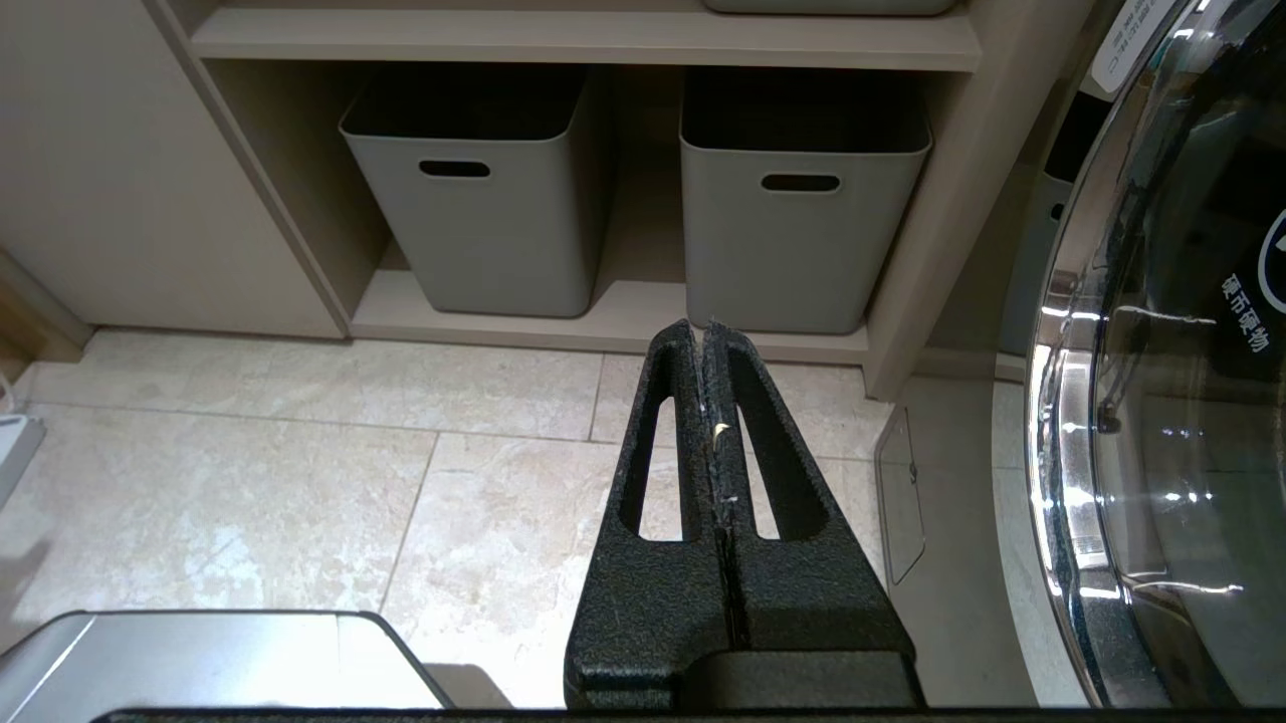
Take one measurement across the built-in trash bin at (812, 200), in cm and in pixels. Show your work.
True size ≈ 23.3 cm
Edge pixels: (683, 197), (905, 203)
Size in the image = sqrt((905 - 683)^2 + (203 - 197)^2) = 222 px
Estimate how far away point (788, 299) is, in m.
0.81
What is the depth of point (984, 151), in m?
0.56
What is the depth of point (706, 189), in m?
0.69
